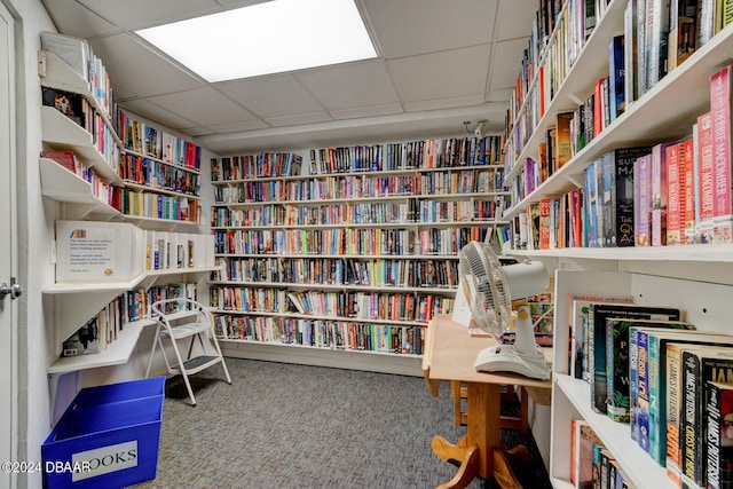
Determine whether the white electric fan at [498, 308] or the blue book spine at [643, 389] is larger by longest dimension.
The white electric fan.
The hardcover book at [706, 178] — real length?
20.2 centimeters.
How far would I have to move to get from the white electric fan at [498, 308] to the hardcover book at [706, 178] in a straight line?
54.1 centimeters.
